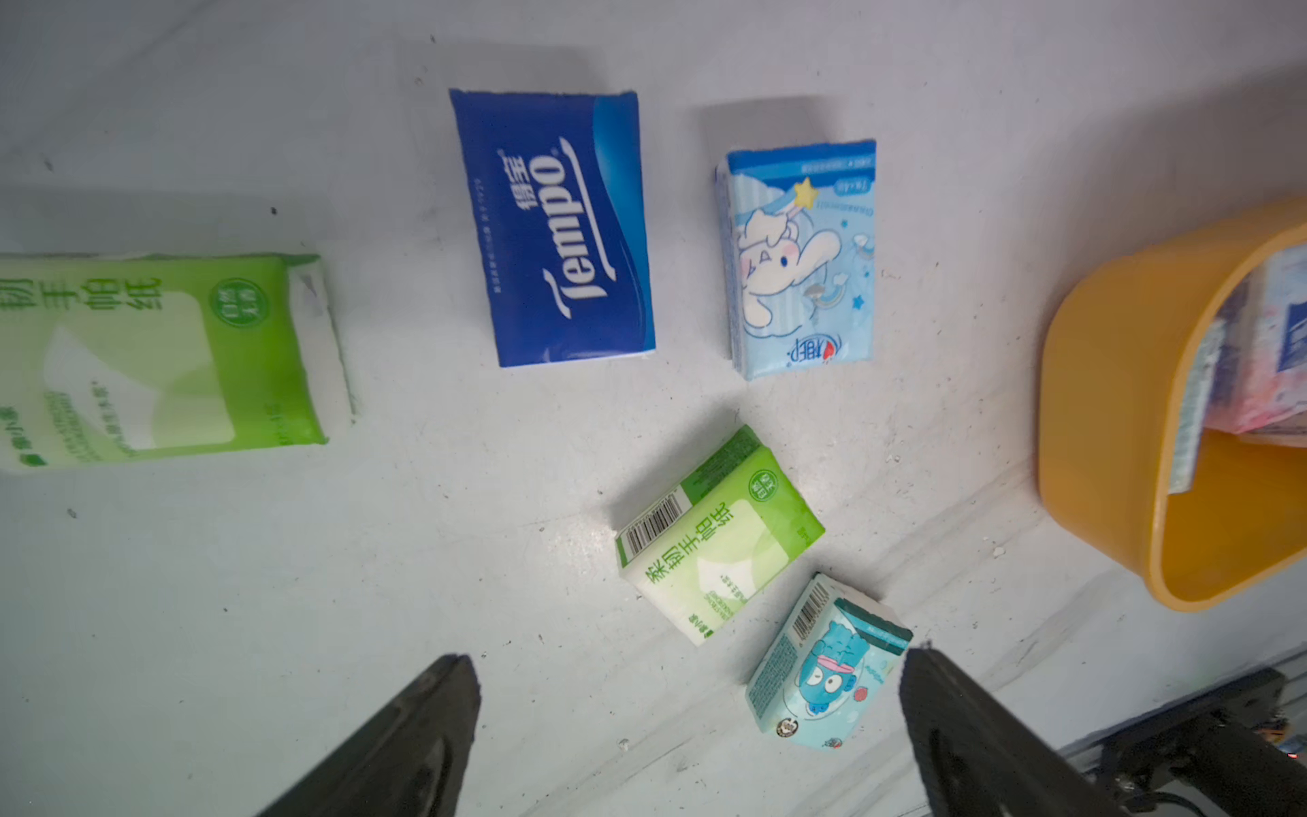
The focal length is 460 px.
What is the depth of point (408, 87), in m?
0.141
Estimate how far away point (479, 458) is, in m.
0.178
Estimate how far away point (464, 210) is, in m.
0.154
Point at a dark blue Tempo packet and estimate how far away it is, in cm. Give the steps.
Position in the image: (551, 151)
Endpoints: (477, 228), (643, 211)
Span in the image = √((643 - 477)² + (228 - 211)²) = 167 px
True span ≈ 4.9 cm
Depth = focal length × true span / span in the image = 460 × 4.9 / 167 = 13.5 cm
